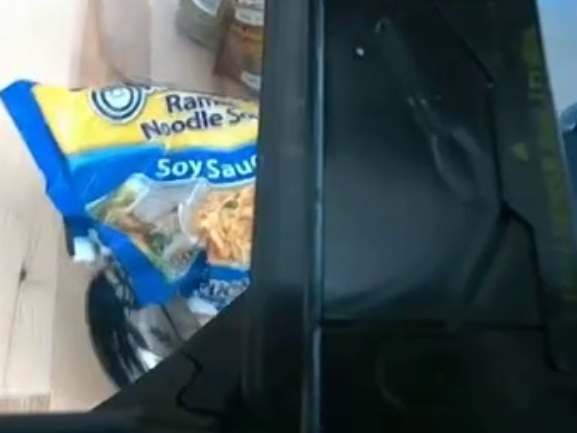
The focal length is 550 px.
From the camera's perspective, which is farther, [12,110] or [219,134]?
[219,134]

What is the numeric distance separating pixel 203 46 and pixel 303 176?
29.0 centimetres

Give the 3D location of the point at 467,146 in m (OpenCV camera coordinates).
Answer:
(0.018, -0.007, 0.054)

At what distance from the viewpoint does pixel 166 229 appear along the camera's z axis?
0.713 ft

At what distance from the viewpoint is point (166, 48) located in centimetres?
32.8

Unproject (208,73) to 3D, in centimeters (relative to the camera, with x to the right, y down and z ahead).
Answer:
(-4.8, -8.6, 33.0)

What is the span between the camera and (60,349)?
220mm

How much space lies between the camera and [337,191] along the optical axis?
0.052 meters

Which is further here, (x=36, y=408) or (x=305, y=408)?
(x=36, y=408)

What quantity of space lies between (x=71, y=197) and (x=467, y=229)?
192 millimetres

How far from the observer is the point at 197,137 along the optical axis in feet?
0.808

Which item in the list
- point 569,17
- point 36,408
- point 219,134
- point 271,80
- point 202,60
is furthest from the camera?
point 569,17

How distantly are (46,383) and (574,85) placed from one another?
2.629 m

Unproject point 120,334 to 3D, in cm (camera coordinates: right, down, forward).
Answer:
(-6.3, 4.4, 20.8)

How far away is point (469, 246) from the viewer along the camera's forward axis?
5.1 cm

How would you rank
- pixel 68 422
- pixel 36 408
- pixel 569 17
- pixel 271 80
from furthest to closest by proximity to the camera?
pixel 569 17 → pixel 36 408 → pixel 271 80 → pixel 68 422

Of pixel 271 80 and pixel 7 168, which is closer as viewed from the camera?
pixel 271 80

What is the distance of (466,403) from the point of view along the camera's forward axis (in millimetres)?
47

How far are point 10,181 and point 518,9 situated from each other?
0.241 m

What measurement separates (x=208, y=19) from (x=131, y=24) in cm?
5.8

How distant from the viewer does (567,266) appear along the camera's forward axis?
5.0 cm

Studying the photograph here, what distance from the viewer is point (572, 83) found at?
7.799 feet
